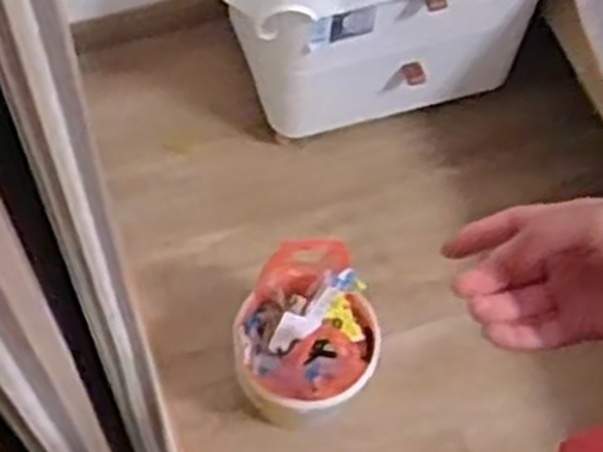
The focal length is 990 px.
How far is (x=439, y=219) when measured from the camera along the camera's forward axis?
5.413 feet

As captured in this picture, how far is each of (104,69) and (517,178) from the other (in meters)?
0.77

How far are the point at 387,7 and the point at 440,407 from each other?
0.59 m

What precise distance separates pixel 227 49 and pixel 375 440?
747mm

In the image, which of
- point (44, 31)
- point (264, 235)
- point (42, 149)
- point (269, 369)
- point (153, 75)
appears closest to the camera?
point (44, 31)

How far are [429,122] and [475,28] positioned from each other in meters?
0.27

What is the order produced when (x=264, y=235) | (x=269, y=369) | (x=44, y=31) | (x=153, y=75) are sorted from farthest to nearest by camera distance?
1. (x=153, y=75)
2. (x=264, y=235)
3. (x=269, y=369)
4. (x=44, y=31)

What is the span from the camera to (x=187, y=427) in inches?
56.50

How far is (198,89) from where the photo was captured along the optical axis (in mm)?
1835

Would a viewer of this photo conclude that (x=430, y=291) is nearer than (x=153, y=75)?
Yes

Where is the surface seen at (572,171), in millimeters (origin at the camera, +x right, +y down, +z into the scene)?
(477, -96, 1797)

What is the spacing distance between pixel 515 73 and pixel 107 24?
702mm

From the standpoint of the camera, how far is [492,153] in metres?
1.78

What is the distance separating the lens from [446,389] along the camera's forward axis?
59.53 inches

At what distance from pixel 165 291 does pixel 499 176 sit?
641mm

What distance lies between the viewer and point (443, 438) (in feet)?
4.87

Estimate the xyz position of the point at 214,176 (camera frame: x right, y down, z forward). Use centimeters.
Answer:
(-14.5, -8.3, 162.7)

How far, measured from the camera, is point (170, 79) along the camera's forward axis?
5.927 ft

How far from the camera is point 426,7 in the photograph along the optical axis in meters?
1.41

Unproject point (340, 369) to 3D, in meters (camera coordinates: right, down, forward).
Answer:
(0.051, 0.192, 1.330)

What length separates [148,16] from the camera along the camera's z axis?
1.70 meters

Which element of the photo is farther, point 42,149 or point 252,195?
point 252,195

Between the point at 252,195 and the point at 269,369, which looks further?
the point at 252,195
